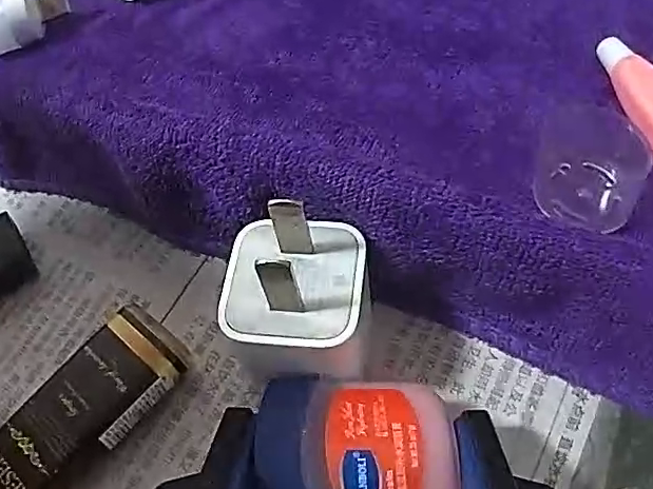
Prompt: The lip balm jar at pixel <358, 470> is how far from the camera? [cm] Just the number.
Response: 10.5

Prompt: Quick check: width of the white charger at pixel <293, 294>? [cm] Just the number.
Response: 2.7

